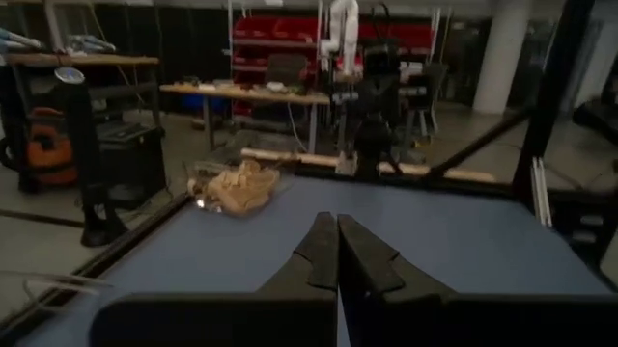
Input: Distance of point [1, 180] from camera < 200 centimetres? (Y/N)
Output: N.
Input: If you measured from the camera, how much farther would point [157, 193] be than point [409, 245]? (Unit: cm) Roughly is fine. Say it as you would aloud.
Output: Two hundred three centimetres.
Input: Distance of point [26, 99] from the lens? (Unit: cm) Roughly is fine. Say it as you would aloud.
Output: Two hundred sixty centimetres.
